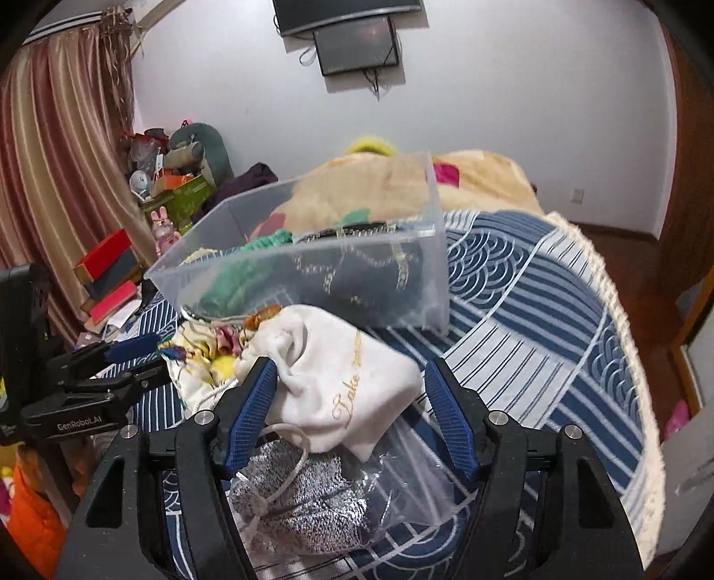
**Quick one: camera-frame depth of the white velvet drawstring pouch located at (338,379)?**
Roughly 12.0cm

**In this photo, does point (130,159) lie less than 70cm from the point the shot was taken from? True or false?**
False

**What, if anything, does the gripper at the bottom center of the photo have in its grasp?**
It doesn't appear to be gripping anything; its jaws are open around a white pouch.

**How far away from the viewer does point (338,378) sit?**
Roughly 12.0cm

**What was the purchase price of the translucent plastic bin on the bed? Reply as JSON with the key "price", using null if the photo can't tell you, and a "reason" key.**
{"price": null, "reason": "The photo does not show what the bin cost."}

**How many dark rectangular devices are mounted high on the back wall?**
Two devices

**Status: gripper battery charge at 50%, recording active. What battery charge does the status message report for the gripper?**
The gripper's battery charge is reported as 50%.

